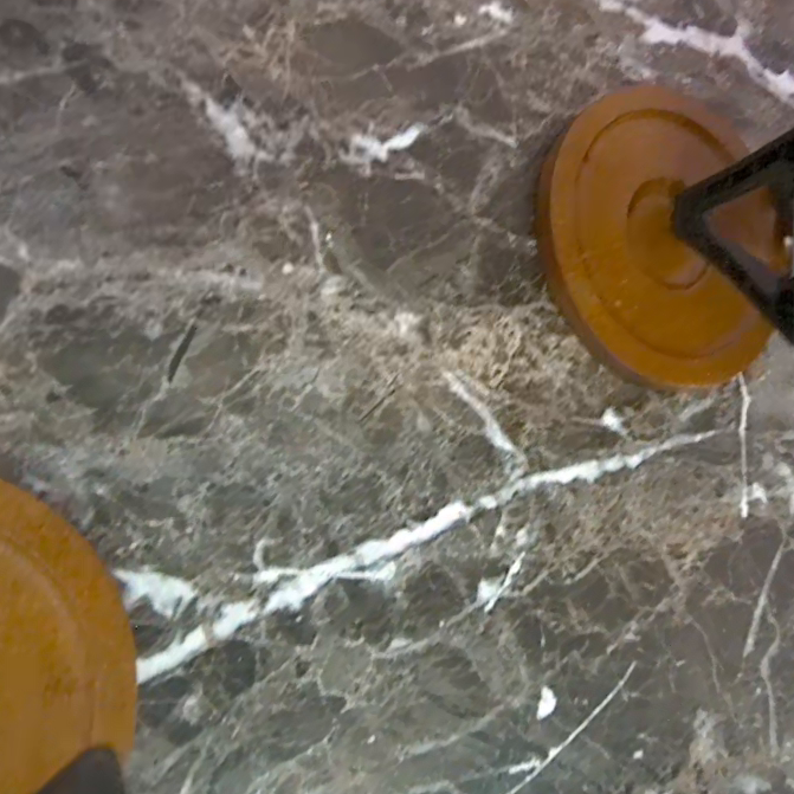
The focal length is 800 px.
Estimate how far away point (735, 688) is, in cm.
28.5
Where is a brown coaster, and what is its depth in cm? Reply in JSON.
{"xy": [646, 304], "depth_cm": 28.5}
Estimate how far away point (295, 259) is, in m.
0.240
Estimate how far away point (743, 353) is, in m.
0.300
